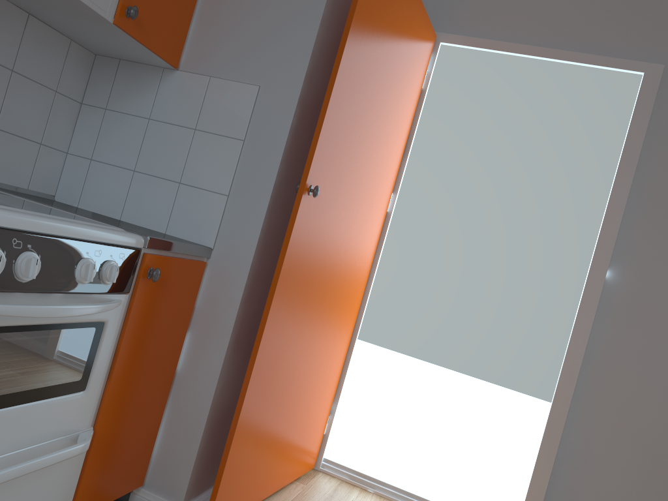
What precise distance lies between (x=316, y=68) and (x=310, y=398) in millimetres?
1262

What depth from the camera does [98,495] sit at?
1628 mm

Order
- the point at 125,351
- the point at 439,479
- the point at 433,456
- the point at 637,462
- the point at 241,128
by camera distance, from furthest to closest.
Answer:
the point at 433,456
the point at 439,479
the point at 637,462
the point at 241,128
the point at 125,351

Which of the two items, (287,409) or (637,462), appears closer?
(287,409)

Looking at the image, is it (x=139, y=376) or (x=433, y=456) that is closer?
(x=139, y=376)

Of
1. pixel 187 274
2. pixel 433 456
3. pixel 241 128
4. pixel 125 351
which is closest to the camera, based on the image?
pixel 125 351

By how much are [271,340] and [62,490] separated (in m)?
0.70

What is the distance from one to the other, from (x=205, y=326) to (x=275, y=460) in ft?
2.09

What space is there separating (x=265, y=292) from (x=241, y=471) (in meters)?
0.59

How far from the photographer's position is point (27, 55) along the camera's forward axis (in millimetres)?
1828

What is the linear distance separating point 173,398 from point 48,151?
3.14ft

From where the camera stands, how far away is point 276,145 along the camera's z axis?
6.05 ft

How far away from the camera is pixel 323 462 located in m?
2.61

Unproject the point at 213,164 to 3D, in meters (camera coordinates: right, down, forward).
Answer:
(-0.34, -0.26, 1.90)

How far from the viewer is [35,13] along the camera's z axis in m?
1.78

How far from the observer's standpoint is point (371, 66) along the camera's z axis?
79.5 inches

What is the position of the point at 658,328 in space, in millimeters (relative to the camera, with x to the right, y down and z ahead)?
(1350, 333, 2282)

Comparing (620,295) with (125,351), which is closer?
(125,351)

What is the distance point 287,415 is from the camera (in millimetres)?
2131

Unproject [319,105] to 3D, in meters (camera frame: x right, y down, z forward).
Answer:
(0.01, -0.48, 2.01)

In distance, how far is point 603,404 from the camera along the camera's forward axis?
91.1 inches

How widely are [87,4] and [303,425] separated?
5.45 ft

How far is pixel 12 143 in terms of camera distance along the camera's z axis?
1860mm
